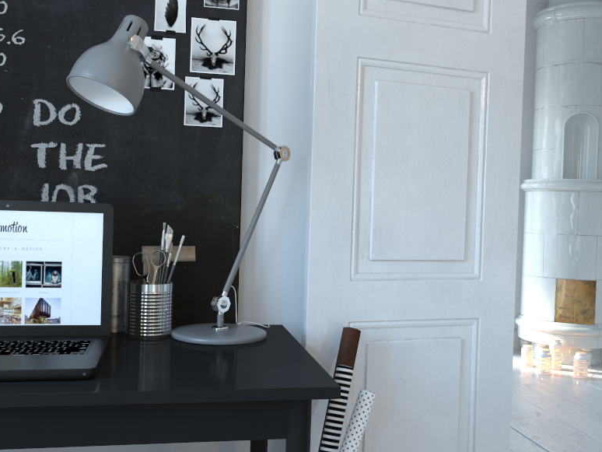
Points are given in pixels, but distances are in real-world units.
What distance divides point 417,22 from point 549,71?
3.51 m

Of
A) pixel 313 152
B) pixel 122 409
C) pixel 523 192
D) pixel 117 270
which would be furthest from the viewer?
pixel 523 192

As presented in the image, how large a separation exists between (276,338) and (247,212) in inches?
17.6

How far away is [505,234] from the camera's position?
2.04 meters

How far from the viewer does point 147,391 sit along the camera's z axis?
1169 millimetres

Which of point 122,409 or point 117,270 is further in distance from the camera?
point 117,270

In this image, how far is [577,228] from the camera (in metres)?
4.86

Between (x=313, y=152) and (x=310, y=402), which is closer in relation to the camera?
(x=310, y=402)

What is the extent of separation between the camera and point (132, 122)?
185 cm

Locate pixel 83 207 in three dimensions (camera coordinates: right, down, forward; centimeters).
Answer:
(-47, -4, 152)

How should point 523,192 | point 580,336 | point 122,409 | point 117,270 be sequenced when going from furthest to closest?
1. point 523,192
2. point 580,336
3. point 117,270
4. point 122,409

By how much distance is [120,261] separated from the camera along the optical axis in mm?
1687

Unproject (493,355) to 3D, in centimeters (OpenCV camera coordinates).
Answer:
(57, 38, 204)

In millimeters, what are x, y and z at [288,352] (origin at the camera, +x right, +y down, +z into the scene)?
(-26, 277, 1518)

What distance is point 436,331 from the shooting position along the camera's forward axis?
1978 mm

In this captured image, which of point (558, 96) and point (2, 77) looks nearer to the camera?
point (2, 77)

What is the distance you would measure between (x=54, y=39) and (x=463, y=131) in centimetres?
114

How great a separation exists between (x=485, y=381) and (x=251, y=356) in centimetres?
88

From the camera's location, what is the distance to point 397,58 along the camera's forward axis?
74.7 inches

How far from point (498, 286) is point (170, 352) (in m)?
1.03

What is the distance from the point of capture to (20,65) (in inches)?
70.6

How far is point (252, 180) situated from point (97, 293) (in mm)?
607

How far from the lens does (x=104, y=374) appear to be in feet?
4.18
